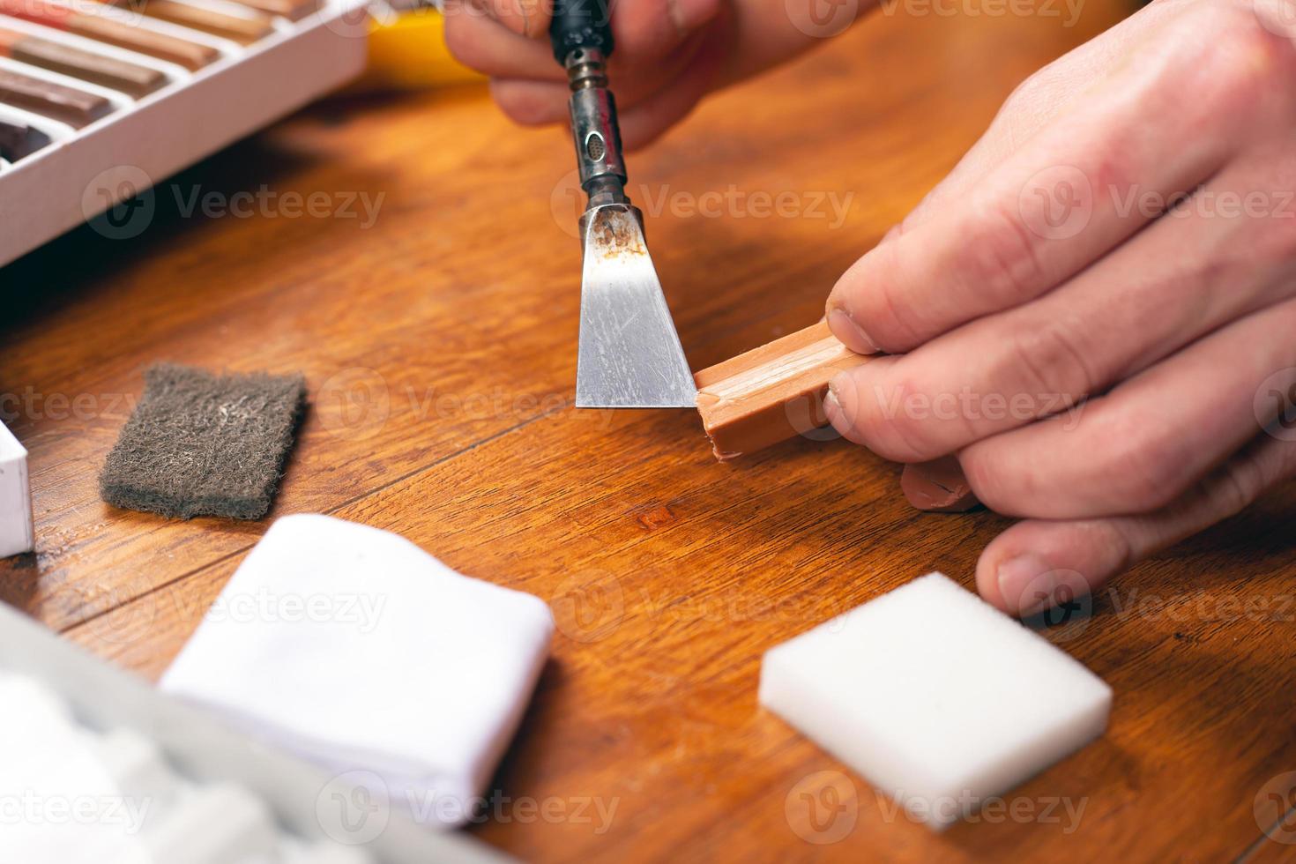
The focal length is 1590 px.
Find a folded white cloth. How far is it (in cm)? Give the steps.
Location: (371, 659)
Opposite edges: (207, 613), (523, 710)
Apparent size = sqrt((523 - 207)^2 + (710 - 613)^2) = 331 px
True size: about 4.9 cm
Distance from the camera = focal length * true size / apparent size = 1590 * 4.9 / 331 = 23.5 cm
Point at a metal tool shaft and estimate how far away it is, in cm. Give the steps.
Location: (595, 129)
Opposite edges: (582, 48), (608, 202)
Apparent size = sqrt((608 - 582)^2 + (202 - 48)^2) = 156 px
True size: about 3.0 cm
Distance from the camera = focal length * true size / apparent size = 1590 * 3.0 / 156 = 30.6 cm
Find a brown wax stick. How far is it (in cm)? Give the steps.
Location: (771, 390)
Opposite edges: (706, 430), (845, 346)
Apparent size = sqrt((845 - 706)^2 + (430 - 346)^2) = 162 px
True size: about 2.8 cm
Distance from the camera = focal length * true size / apparent size = 1590 * 2.8 / 162 = 27.5 cm
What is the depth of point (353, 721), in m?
0.230
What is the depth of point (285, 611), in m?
0.242
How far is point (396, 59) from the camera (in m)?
0.426
